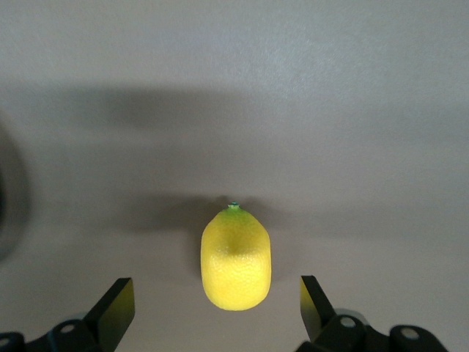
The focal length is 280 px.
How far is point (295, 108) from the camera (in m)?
0.239
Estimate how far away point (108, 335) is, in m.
0.118
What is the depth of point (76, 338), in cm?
9.7
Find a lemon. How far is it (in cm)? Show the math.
Position in the image: (235, 248)
Edge pixels: (235, 203), (235, 310)
Span in the image = 310 - 203 = 107 px
Real span: about 8.9 cm
Depth = focal length * real span / span in the image = 280 * 8.9 / 107 = 23.3 cm
